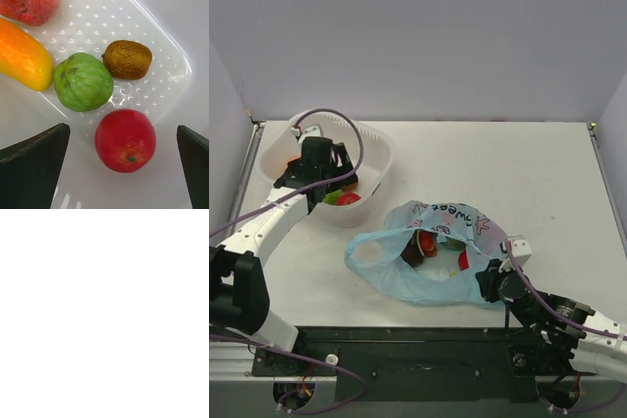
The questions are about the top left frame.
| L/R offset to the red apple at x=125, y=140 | Right: 0.2 cm |
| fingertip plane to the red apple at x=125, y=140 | 1.7 cm |
